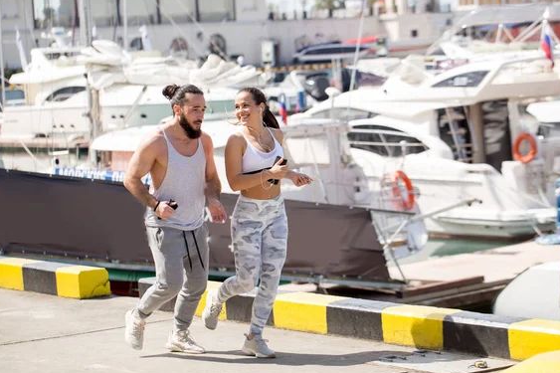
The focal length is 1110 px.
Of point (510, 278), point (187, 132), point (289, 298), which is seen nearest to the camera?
point (187, 132)

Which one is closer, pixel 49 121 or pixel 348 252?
pixel 348 252

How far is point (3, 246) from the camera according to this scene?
12147mm

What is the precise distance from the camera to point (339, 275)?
540 inches

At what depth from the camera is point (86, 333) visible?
25.3 feet

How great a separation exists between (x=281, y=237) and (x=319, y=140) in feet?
36.8

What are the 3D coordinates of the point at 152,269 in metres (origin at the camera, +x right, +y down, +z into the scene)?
(-1.53, 0.99, 13.32)

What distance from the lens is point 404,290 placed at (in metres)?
14.3

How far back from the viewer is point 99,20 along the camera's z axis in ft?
193

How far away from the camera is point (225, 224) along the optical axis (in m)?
13.5

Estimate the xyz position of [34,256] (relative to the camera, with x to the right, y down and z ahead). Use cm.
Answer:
(-274, 78, 1237)

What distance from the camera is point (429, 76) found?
26.0 metres

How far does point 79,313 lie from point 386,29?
2472 inches

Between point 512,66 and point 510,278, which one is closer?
point 510,278

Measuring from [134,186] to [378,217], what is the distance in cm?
887

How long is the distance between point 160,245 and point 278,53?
60.8 m

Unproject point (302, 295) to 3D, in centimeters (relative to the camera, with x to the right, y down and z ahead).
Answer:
(17, 80, 805)

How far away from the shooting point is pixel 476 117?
23.2 m

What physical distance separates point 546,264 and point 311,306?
15.9 feet

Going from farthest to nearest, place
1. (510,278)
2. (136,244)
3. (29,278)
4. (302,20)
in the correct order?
(302,20) > (510,278) > (136,244) > (29,278)

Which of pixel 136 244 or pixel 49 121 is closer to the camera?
pixel 136 244

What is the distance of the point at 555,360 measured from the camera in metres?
4.33

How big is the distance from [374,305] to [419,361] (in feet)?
2.81
